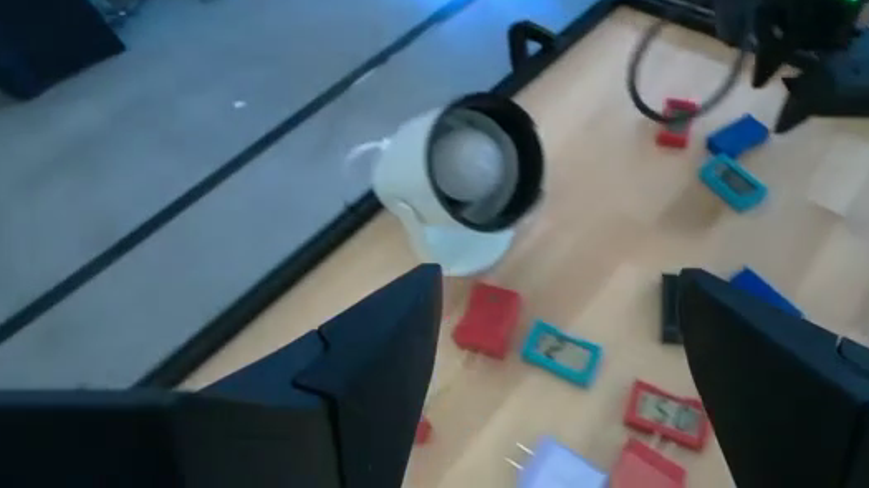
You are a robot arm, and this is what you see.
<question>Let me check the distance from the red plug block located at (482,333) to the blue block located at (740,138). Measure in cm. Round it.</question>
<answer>Approximately 36 centimeters.</answer>
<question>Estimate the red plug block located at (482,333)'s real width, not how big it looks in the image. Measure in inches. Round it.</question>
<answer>Around 2 inches, I'd say.</answer>
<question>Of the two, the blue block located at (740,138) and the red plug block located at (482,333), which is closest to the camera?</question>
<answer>It's the red plug block.</answer>
